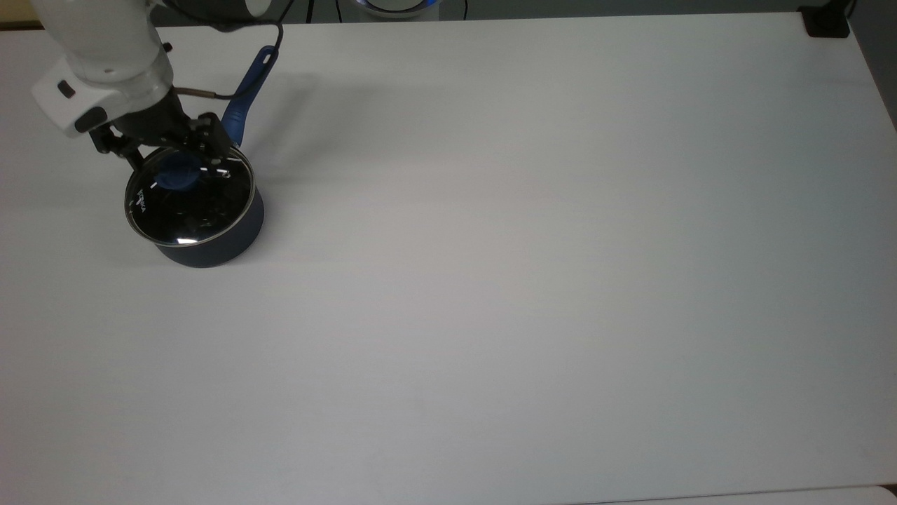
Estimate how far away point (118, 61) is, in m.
0.575
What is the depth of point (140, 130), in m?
0.671
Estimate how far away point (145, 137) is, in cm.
68.1
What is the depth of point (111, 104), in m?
0.608
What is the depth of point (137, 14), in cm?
55.7
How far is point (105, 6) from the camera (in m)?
0.523
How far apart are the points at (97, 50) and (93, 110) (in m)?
0.072
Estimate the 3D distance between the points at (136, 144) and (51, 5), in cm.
23.7
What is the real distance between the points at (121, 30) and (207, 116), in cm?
17.5
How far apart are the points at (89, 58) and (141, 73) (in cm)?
4.6
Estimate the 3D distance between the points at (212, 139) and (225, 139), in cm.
3.3
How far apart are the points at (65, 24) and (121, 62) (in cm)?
5.9
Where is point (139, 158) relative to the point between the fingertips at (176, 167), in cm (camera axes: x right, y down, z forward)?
-4.2, -1.0, -1.2
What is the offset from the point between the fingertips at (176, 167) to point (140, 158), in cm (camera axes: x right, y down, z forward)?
-4.2, -1.0, -0.9
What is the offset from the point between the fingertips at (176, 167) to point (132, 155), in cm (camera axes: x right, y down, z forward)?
-4.0, -1.0, -3.5
